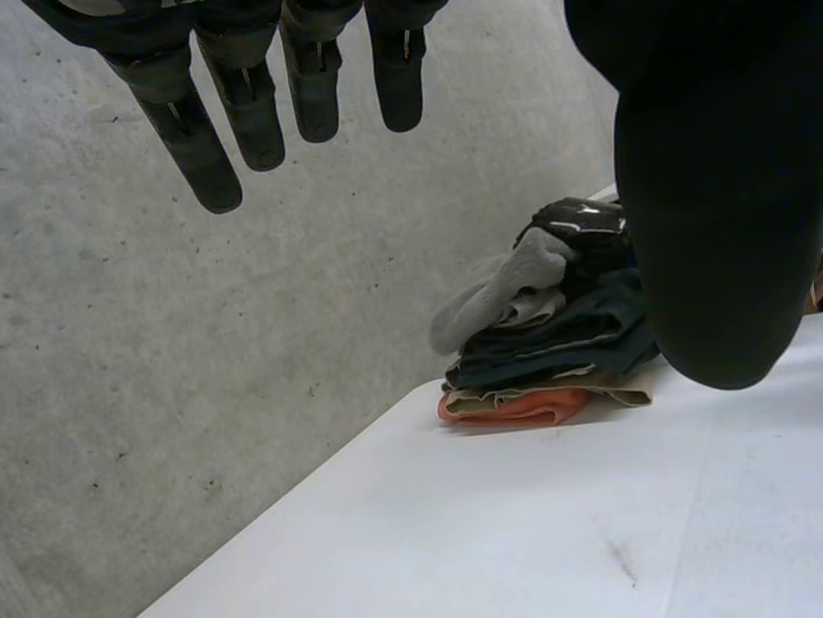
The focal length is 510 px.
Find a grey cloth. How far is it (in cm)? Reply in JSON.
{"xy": [535, 263], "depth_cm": 54.0}
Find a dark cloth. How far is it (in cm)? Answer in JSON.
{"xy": [601, 331], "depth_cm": 53.1}
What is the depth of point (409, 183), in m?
1.096
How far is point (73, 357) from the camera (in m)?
0.575
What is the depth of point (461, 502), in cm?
50.6
